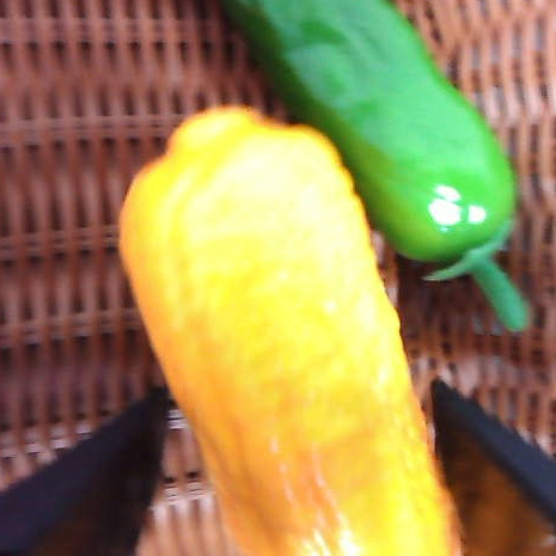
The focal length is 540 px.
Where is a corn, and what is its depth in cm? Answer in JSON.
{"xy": [282, 340], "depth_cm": 9.1}
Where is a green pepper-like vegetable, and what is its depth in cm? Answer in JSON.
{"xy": [383, 118], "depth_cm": 10.9}
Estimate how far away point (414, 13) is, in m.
0.14
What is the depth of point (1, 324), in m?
0.12
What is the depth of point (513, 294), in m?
0.12
